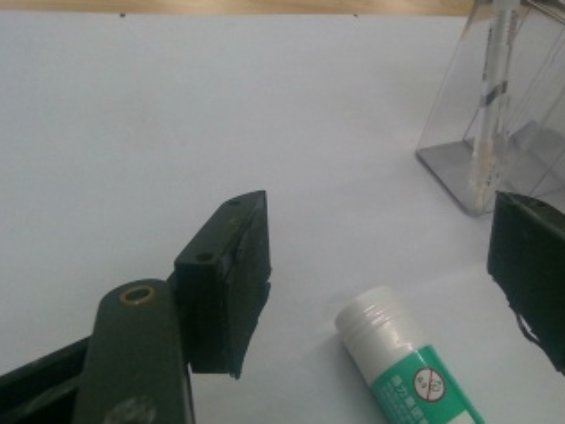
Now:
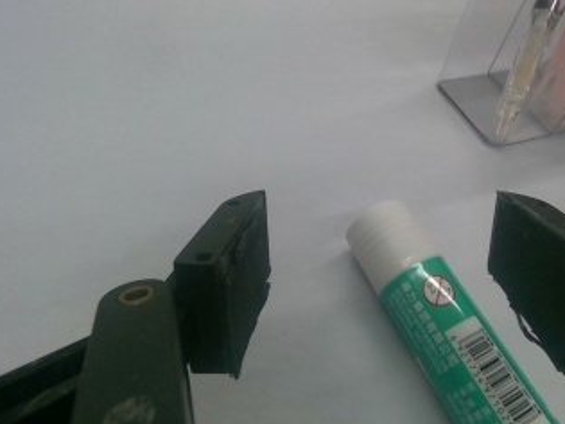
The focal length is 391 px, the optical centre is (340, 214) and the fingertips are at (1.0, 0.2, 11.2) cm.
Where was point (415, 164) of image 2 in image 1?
[398, 237]
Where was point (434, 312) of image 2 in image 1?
[426, 408]
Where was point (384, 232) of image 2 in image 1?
[374, 321]
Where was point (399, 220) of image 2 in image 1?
[388, 308]
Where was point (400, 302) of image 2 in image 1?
[392, 397]
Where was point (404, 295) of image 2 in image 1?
[395, 389]
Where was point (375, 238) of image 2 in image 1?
[365, 327]
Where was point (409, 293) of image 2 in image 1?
[400, 388]
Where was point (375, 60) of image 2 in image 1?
[356, 128]
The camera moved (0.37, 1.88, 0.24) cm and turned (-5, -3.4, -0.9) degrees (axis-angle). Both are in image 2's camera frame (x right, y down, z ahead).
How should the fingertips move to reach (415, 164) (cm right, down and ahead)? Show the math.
Same point in image 1: (398, 237)
Lens distortion: small
Corrected for the turn = (398, 237) rotated by (5, 3.4, 0.9) degrees = (422, 204)
Shift in y = 204 − 164 = 40 px
Pixels from centre = 204 − 214 = -10 px
Depth = (focal length × move down − pixels from centre × move ahead) / shift = (391 × 1.88 − (-10) × 0.24) / 40 = (735.08 − (-2.4)) / 40 = 737.48 / 40 = 18.4 cm
Right of the camera = (x − centre x) × depth / focal length = (415 − 340) × 18.4 / 391 = 3.5 cm
Down from the camera = (y − centre y) × depth / focal length = (164 − 214) × 18.4 / 391 = -2.4 cm
From the fingertips = (right, down, depth) − fingertips = (3.5, -2.4, 18.4) − (1.0, 0.2, 11.2) = (2.5, -2.6, 7.2) cm
If I closed now, would that point be between the fingertips? no
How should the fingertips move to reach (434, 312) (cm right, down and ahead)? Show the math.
Same point in image 1: (426, 408)
Lens distortion: small
Corrected for the turn = (426, 408) rotated by (5, 3.4, 0.9) degrees = (444, 371)
Shift in y = 371 − 312 = 59 px
Pixels from centre = 371 − 214 = 157 px
Depth = (focal length × move down − pixels from centre × move ahead) / shift = (391 × 1.88 − 157 × 0.24) / 59 = (735.08 − 37.68) / 59 = 697.4 / 59 = 11.8 cm
Right of the camera = (x − centre x) × depth / focal length = (434 − 340) × 11.8 / 391 = 2.8 cm
Down from the camera = (y − centre y) × depth / focal length = (312 − 214) × 11.8 / 391 = 3.0 cm
From the fingertips = (right, down, depth) − fingertips = (2.8, 3.0, 11.8) − (1.0, 0.2, 11.2) = (1.8, 2.8, 0.6) cm
If I closed now, would that point be between the fingertips? no
